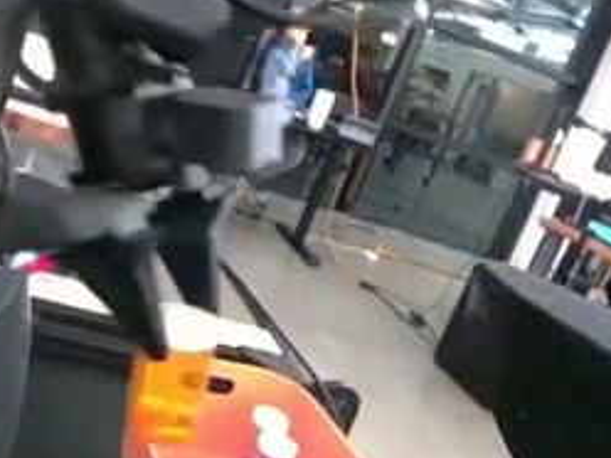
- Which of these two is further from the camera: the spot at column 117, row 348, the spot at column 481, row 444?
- That would be the spot at column 481, row 444.
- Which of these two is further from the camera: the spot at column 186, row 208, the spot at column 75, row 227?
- That would be the spot at column 186, row 208.
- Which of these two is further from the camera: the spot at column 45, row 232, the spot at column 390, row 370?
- That would be the spot at column 390, row 370.
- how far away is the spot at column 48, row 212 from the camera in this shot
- It's roughly 346mm from the lens.
